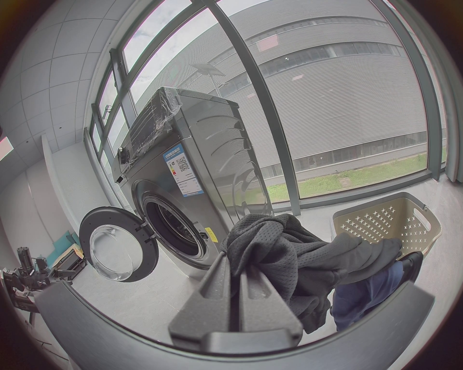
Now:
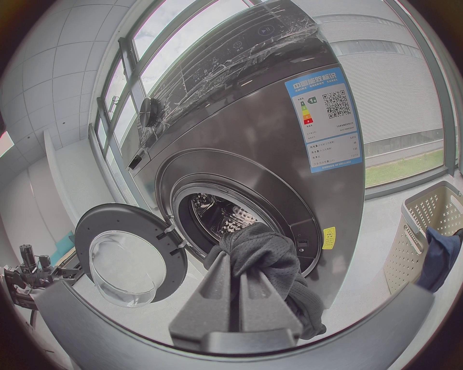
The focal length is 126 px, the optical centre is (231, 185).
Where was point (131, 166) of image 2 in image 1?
[117, 181]
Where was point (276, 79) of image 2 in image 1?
[159, 152]
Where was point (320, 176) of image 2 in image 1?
[188, 199]
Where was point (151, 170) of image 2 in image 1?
[128, 186]
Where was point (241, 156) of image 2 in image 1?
[159, 186]
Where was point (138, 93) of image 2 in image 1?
[127, 106]
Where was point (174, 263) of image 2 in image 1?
[148, 249]
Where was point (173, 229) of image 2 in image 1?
[146, 224]
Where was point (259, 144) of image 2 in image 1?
[163, 181]
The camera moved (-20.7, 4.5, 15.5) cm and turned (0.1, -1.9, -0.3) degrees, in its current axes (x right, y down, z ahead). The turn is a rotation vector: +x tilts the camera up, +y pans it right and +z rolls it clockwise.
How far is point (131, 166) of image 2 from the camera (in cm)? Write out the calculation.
Match in image 1: (117, 181)
Lens distortion: too large to triangulate
Depth by eye ~ 35.0 cm
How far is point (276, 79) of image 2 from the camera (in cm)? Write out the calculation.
Match in image 1: (159, 152)
Lens distortion: too large to triangulate
Depth by eye ~ 11.0 cm
